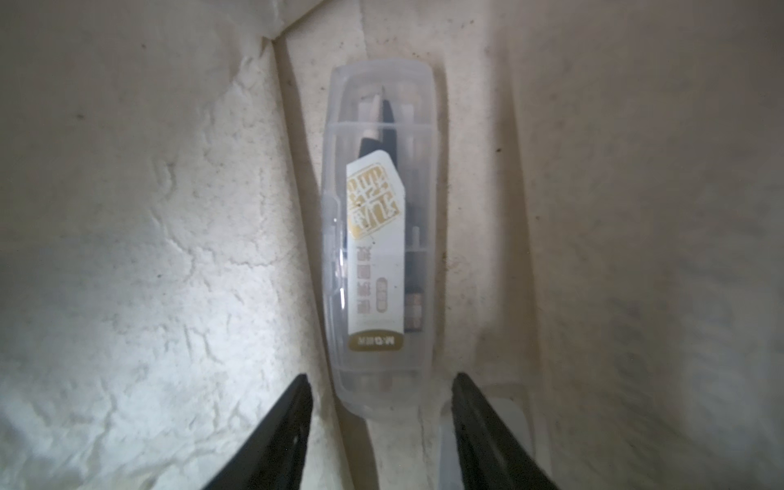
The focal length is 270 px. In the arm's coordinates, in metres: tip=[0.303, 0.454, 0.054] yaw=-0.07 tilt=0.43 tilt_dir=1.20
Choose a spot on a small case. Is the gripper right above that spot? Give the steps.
Small case: pixel (374, 242)
Spot straight below the gripper: (376, 356)
Offset right in the image: about -0.003 m
Offset up in the image: about 0.050 m
Image right, in the arm's axes = (cos(yaw), sin(yaw)) = (cos(-0.07), sin(-0.07)) = (0.998, -0.070)
Image up, in the arm's axes = (-sin(yaw), cos(yaw)) = (0.070, 0.998)
Move = offset right * image right + offset up * image up = -0.003 * (0.998, -0.070) + 0.050 * (0.070, 0.998) = (0.001, 0.050) m
Goal = tip + move = (0.303, 0.454) + (0.001, 0.050) = (0.304, 0.504) m
Length of the move = sqrt(0.001^2 + 0.050^2) = 0.050 m
Lined up (within 0.02 m)? 0.050 >= 0.02, so no
